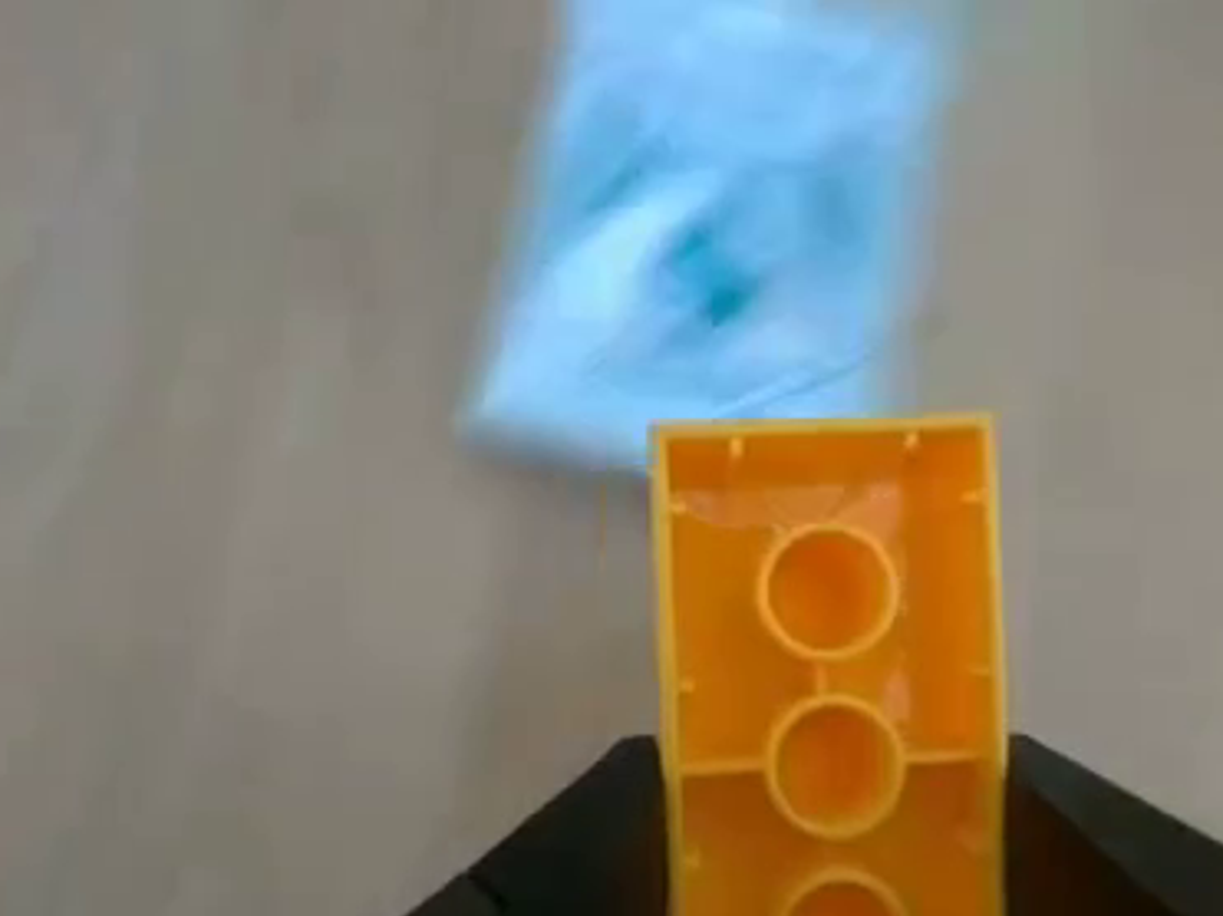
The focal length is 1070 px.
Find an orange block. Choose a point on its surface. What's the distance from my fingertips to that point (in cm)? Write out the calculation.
Where the fingertips would meet: at (819, 778), depth: about 10.9 cm
Orange block: at (825, 518), depth: about 10.4 cm
Forward = object depth - fingertip depth = 10.4 - 10.9 = -0.5 cm
Right of the fingertips: about 0.0 cm
Down from the fingertips: about -2.6 cm
Straight-line distance = sqrt(forward^2 + right^2 + down^2) = sqrt((-0.5)^2 + 0.0^2 + (-2.6)^2) = 2.6 cm
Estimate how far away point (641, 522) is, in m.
0.19
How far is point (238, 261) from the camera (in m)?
0.18
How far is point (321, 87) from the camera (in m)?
0.18
